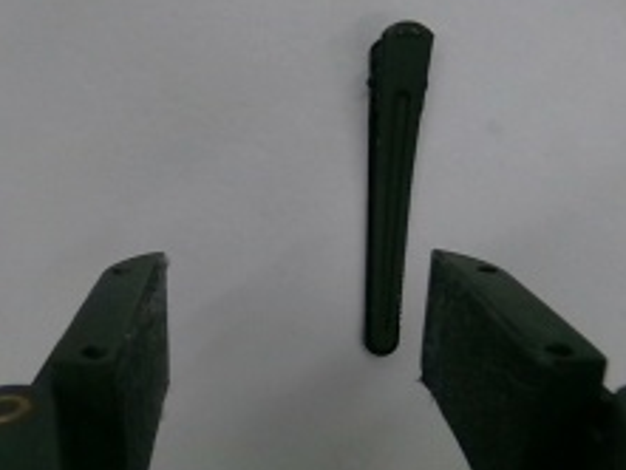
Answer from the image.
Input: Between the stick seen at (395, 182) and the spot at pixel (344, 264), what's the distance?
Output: 2.4 cm
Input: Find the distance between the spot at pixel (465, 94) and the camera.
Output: 16.3 cm
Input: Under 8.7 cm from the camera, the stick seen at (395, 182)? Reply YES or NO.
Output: NO
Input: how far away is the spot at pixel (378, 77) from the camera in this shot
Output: 15.5 cm
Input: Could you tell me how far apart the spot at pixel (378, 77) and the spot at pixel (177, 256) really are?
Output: 6.6 cm
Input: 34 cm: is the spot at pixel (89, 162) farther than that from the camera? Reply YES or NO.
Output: NO
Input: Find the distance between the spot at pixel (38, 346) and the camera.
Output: 14.7 cm
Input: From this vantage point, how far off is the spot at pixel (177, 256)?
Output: 15.3 cm
